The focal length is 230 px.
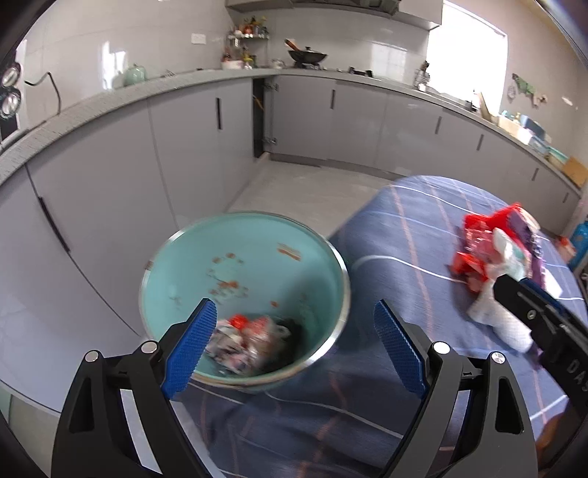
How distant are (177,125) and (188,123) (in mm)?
62

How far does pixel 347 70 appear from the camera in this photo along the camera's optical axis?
158.2 centimetres

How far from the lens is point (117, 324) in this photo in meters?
0.496

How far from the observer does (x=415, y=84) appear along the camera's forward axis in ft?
4.930

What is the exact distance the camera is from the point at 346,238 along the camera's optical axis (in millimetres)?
271

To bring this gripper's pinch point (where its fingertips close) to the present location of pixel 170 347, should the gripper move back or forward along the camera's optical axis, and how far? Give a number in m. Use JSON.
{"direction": "back", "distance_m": 0.063}

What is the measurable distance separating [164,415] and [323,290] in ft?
0.816

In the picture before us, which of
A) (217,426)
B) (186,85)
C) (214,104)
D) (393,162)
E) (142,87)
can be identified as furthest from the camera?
(393,162)

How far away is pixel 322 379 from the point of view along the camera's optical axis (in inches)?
6.90

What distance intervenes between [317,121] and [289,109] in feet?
0.755

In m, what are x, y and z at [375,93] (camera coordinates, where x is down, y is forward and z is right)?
(-1.043, 1.271, 0.566)

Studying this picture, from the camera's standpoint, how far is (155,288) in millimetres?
220

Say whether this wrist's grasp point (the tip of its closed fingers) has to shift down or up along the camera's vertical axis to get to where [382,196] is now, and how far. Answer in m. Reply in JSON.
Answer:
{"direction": "up", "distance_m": 0.102}

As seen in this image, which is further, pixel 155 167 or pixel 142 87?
pixel 155 167

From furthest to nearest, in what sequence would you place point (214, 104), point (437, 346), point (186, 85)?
point (214, 104) → point (186, 85) → point (437, 346)

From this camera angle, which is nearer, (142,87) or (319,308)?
(319,308)

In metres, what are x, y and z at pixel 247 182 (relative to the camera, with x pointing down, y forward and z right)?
(-0.381, 1.415, -0.302)

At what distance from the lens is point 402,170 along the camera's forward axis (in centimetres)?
161.6

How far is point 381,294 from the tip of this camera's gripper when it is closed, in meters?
0.095

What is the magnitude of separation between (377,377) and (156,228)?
74.4 centimetres

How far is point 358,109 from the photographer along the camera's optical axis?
1.385 m

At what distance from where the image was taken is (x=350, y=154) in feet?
5.397

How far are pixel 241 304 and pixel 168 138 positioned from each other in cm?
57.8

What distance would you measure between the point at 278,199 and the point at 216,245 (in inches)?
44.27

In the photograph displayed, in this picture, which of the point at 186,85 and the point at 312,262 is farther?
the point at 186,85

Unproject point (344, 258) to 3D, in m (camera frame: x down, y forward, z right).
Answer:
(0.019, 0.254, 0.057)

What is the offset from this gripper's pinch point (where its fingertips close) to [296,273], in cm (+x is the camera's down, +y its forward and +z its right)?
(1.0, 19.8, 0.2)
